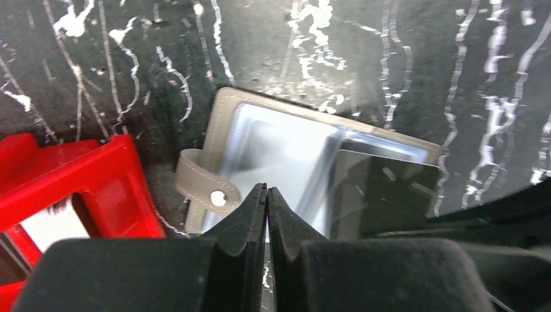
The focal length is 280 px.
Operator: how about pixel (222, 129), is it farther than 300 millimetres from the camera
Robot: No.
Operator: Pixel (440, 88) farther than pixel (107, 58) by? Answer in a sentence.
Robot: The gap is 45 millimetres.
Operator: Need depth of pixel (319, 94) from the camera. Tell me briefly.
Robot: 165 millimetres.
Operator: Please tell me the depth of pixel (475, 231) as seen from the camera. Answer in a sentence.
Robot: I'd say 146 millimetres.
Operator: Pixel (440, 88) from pixel (222, 129), distance? Tell me briefly.
Robot: Around 141 millimetres.
Operator: Tell me the distance from the viewpoint to pixel (20, 120). Tell me briefly.
Robot: Roughly 140 millimetres.
